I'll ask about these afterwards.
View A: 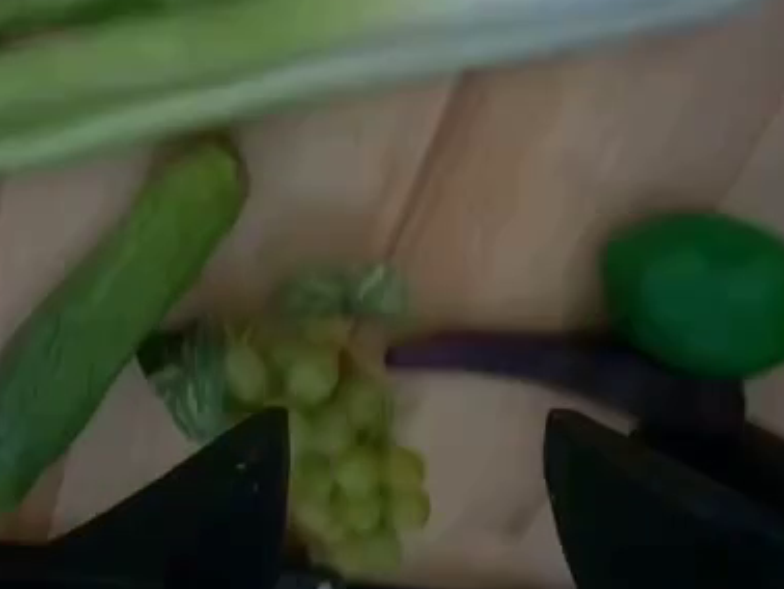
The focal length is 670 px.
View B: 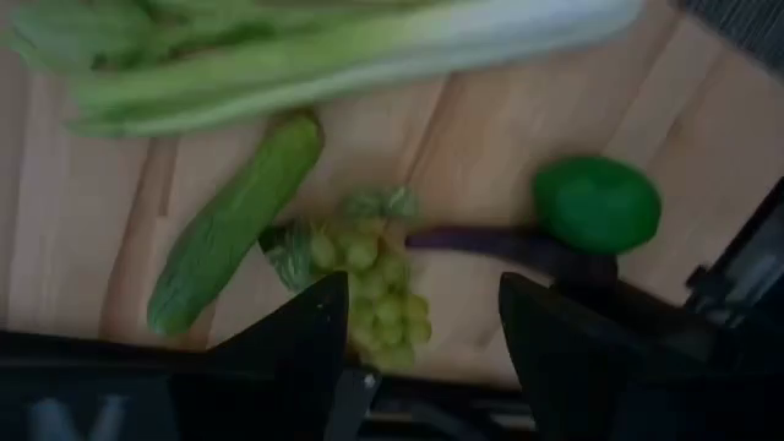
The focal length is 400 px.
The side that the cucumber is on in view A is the left.
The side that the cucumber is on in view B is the left.
